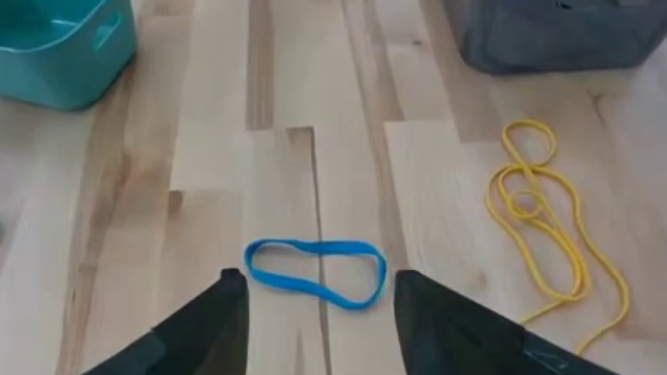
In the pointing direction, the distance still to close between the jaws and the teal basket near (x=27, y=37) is 30.1 cm.
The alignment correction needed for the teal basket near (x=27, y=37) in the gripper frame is 21.0 cm left and 5.2 cm up.
